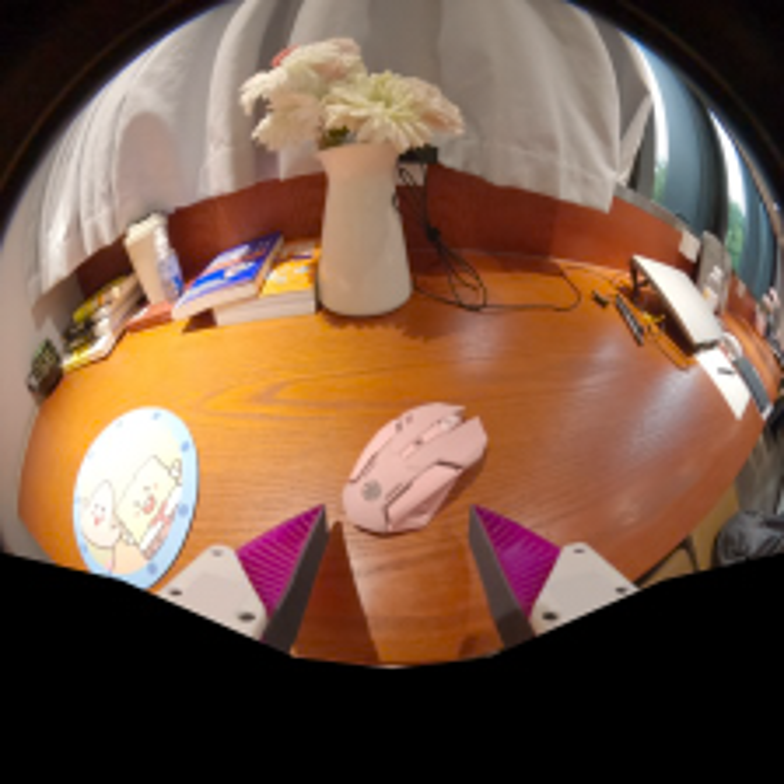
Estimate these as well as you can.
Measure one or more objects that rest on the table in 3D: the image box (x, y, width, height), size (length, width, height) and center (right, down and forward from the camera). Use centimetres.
- pink computer mouse: [343, 402, 143, 130], [11.7, 6.2, 3.9], [1.7, 5.4, 21.5] cm

